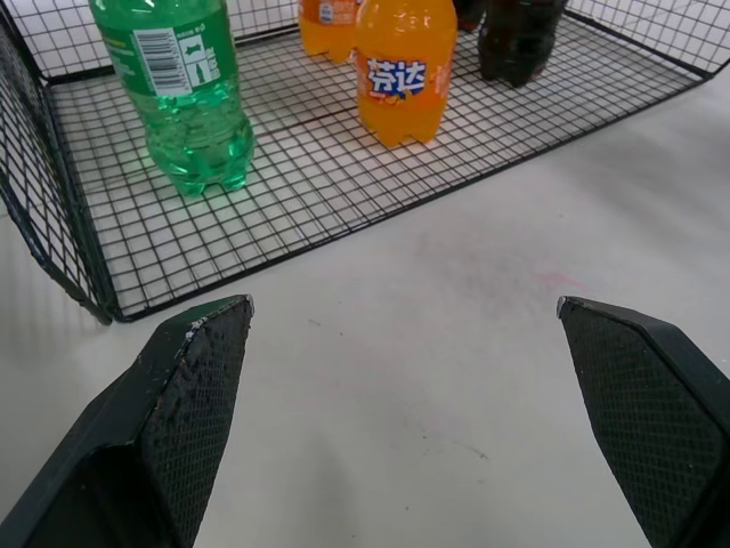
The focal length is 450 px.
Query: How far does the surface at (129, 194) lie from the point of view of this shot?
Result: It's 10.7 inches away.
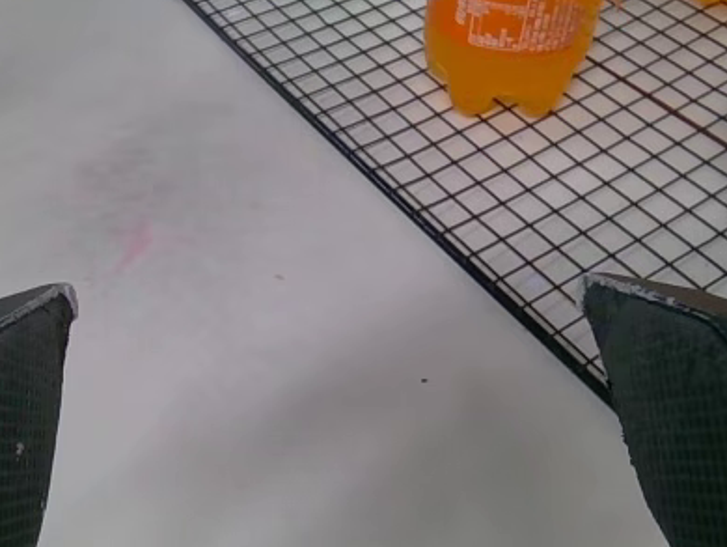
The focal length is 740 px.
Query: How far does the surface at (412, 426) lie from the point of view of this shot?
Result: It's 8.0 inches away.
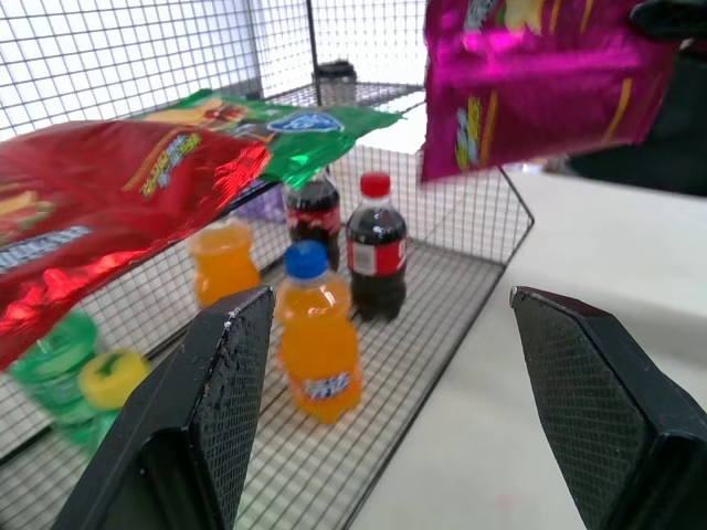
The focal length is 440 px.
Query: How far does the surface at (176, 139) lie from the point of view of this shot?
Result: It's 8.5 inches away.
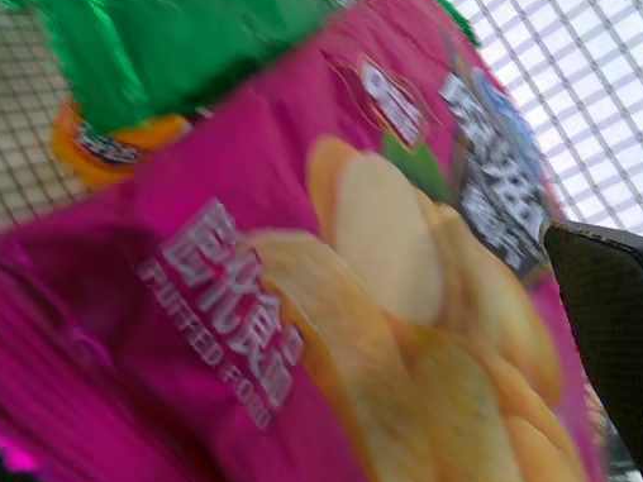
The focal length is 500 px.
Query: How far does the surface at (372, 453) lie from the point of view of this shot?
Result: It's 3.2 inches away.
